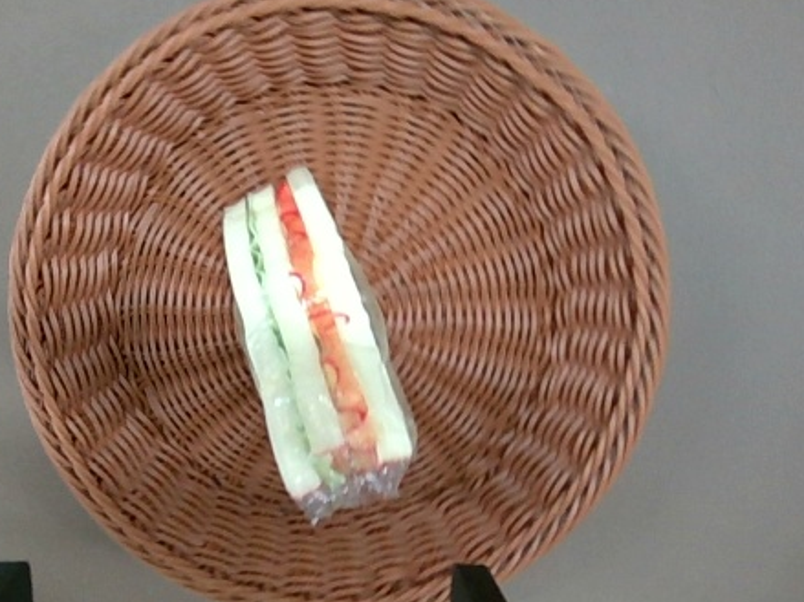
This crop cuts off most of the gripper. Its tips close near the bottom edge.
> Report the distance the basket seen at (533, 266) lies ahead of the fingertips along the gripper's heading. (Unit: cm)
19.6 centimeters in the pointing direction.
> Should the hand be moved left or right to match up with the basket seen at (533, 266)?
right
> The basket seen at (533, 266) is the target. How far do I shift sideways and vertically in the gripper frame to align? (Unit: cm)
It's 12.8 centimeters right and 6.1 centimeters up.
